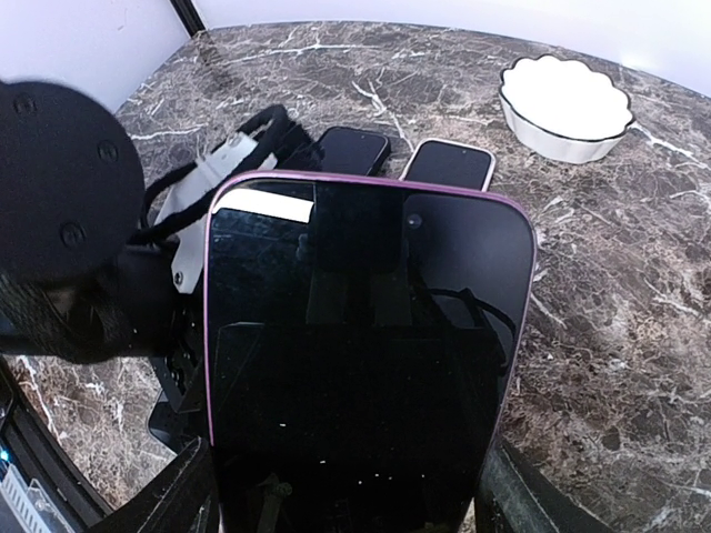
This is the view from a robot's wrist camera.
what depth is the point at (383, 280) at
around 0.079m
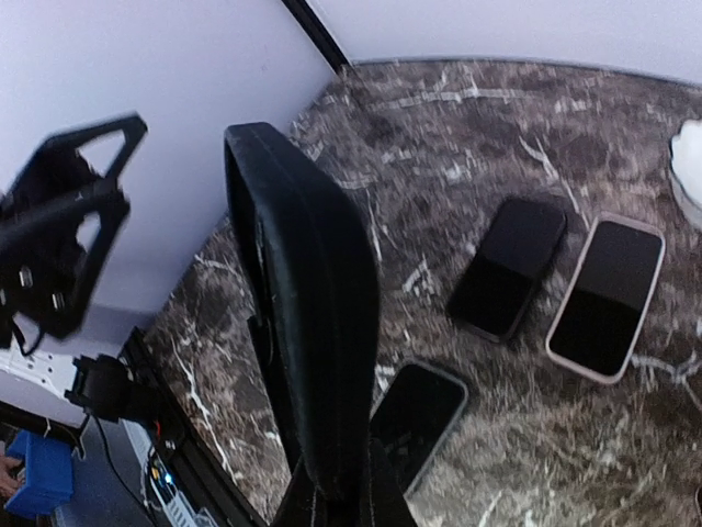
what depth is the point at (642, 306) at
around 0.245m
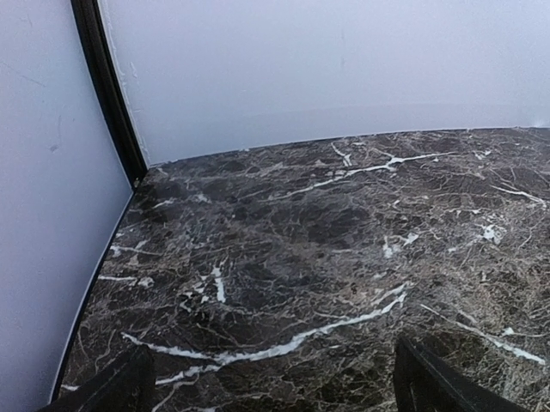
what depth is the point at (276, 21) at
around 0.359m
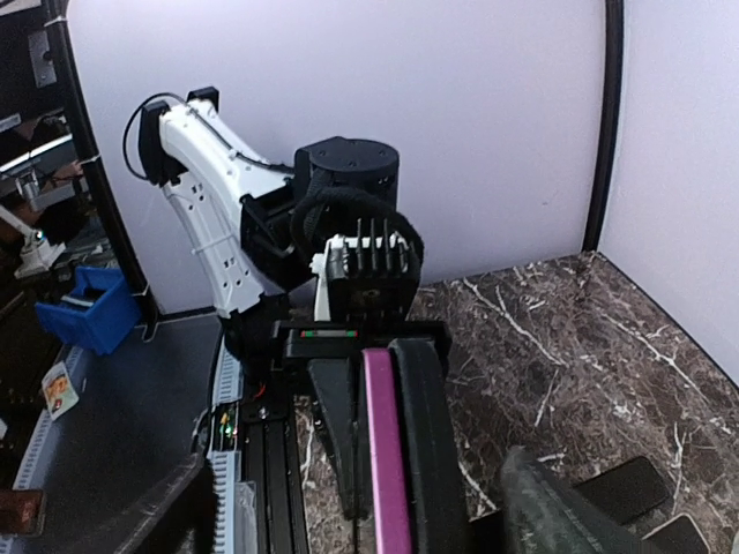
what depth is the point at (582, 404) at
around 0.492m
